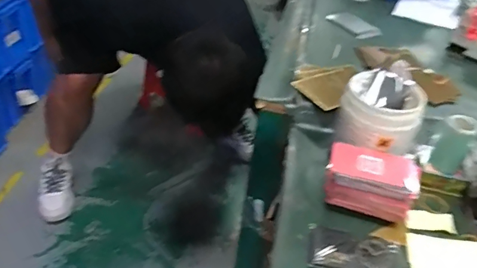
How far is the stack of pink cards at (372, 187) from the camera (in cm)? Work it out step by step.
Edges: (325, 173), (419, 194)
Real size ≈ 11.0 cm
Size in pixels = √((419 - 325)² + (194 - 173)²) = 96 px
Focal length ≈ 430 px
Depth = focal length · real size / size in pixels = 430 · 11.0 / 96 = 49.3 cm
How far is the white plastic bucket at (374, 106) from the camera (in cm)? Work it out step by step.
Edges: (340, 99), (423, 118)
Real size ≈ 10.6 cm
Size in pixels = √((423 - 340)² + (118 - 99)²) = 85 px
Depth = focal length · real size / size in pixels = 430 · 10.6 / 85 = 53.6 cm
